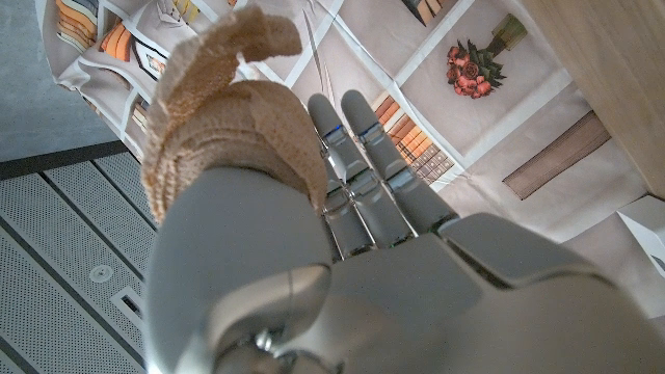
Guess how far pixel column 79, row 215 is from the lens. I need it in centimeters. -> 110 cm
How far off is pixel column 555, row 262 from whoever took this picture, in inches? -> 2 in
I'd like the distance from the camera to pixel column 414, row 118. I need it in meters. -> 0.44 m
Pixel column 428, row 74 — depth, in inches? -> 16 in
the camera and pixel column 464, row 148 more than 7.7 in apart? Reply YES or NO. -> YES
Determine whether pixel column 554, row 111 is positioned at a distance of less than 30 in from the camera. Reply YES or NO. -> YES
